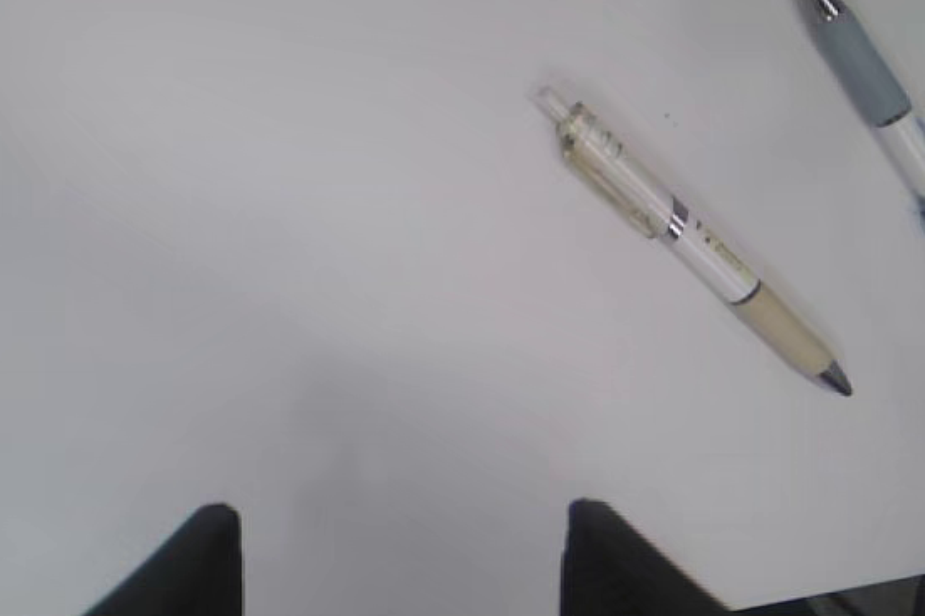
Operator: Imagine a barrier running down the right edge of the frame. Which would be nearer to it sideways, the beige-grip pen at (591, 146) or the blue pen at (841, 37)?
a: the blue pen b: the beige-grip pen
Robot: a
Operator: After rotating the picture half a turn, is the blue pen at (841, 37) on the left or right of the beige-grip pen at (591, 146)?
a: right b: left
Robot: b
